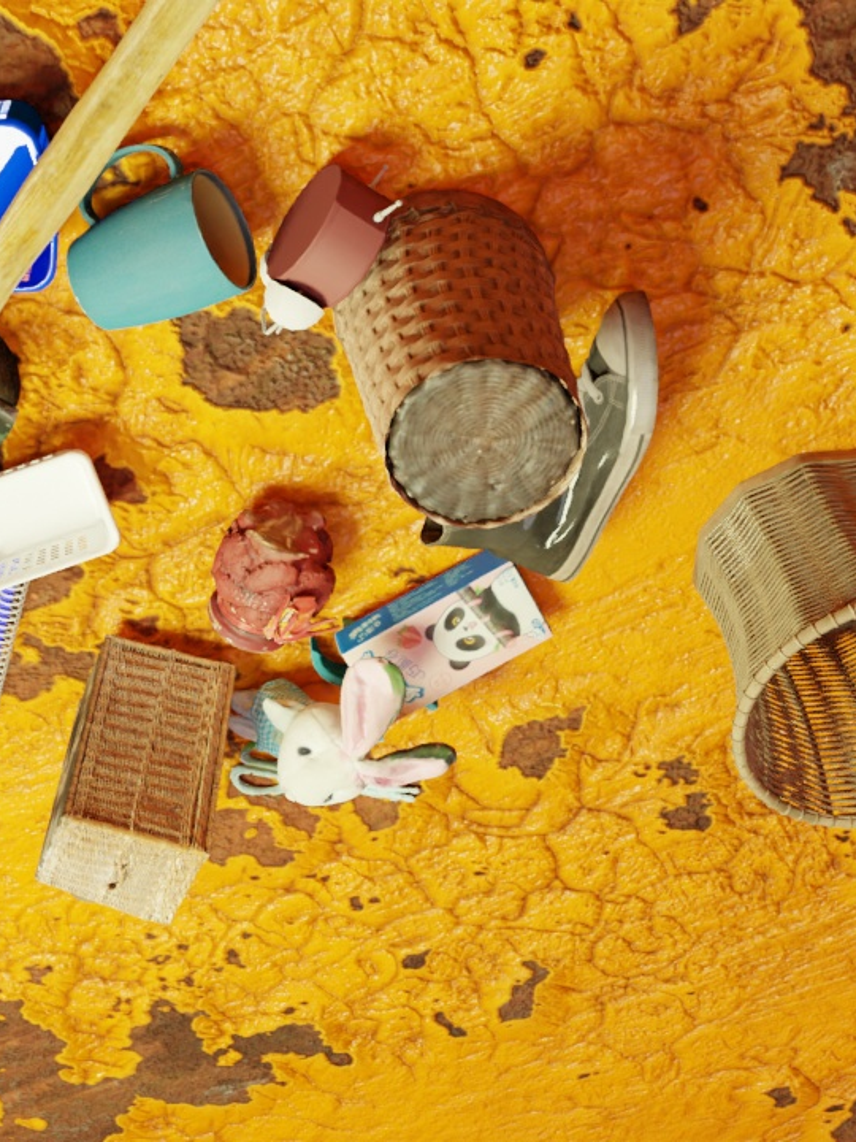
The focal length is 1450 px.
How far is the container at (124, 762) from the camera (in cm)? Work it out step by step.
Edges: (177, 650), (111, 906)
Physical span parallel to the image plane ~ 20.9 cm
Span in pixels = sqrt((177 - 111)**2 + (906 - 650)**2) = 264 px
Depth = focal length * physical span / span in pixels = 1450 * 20.9 / 264 = 114.8 cm
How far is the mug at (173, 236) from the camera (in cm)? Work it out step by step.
Edges: (67, 257), (256, 257)
Physical span parallel to the image plane ~ 12.2 cm
Span in pixels = 256 - 67 = 189 px
Depth = focal length * physical span / span in pixels = 1450 * 12.2 / 189 = 93.6 cm
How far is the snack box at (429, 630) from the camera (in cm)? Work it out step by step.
Edges: (345, 662), (515, 566)
Physical span parallel to the image plane ~ 15.6 cm
Span in pixels = sqrt((515 - 345)**2 + (662 - 566)**2) = 195 px
Depth = focal length * physical span / span in pixels = 1450 * 15.6 / 195 = 116.0 cm
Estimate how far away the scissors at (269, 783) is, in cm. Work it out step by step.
Edges: (239, 759), (413, 800)
Physical span parallel to the image plane ~ 15.9 cm
Span in pixels = sqrt((413 - 239)**2 + (800 - 759)**2) = 179 px
Depth = focal length * physical span / span in pixels = 1450 * 15.9 / 179 = 128.8 cm
